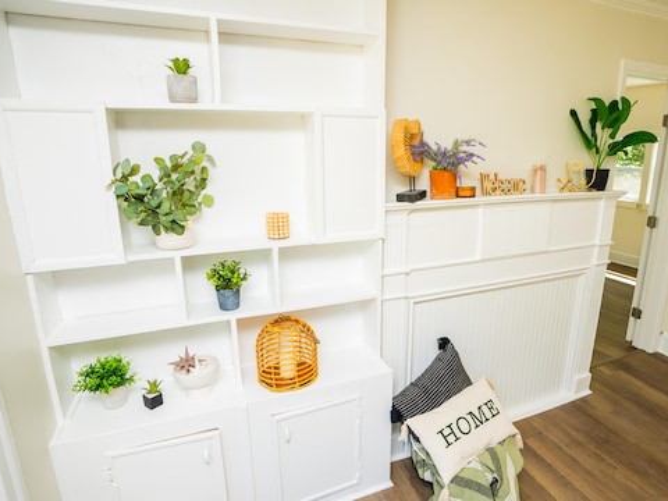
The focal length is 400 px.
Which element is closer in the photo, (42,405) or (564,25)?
(42,405)

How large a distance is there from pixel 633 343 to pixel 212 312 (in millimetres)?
3446

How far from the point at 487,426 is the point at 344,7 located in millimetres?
1978

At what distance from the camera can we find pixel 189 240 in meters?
1.55

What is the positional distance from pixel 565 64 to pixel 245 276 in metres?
2.08

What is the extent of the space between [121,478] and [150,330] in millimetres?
537

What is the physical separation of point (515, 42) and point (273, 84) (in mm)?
1302

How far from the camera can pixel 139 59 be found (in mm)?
1528

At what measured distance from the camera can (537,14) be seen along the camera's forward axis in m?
2.02

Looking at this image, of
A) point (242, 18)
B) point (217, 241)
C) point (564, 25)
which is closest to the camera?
point (242, 18)

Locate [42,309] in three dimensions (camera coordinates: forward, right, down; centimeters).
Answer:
(147, -96, 20)

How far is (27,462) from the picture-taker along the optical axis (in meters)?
1.30

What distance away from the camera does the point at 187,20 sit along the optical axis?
1.41 meters

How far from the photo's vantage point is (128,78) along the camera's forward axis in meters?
1.53

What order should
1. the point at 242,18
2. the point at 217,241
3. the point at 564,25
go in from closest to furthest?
the point at 242,18, the point at 217,241, the point at 564,25

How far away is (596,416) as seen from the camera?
2.38 meters

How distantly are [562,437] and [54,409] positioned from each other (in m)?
2.47

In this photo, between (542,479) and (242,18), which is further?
(542,479)

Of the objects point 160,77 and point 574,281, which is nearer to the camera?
point 160,77

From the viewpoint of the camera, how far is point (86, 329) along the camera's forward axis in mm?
1553

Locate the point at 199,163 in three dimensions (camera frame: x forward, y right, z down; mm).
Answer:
(1496, -469, -310)

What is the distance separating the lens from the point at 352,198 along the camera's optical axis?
1.66m

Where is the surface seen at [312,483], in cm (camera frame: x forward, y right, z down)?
(181, -9, 103)
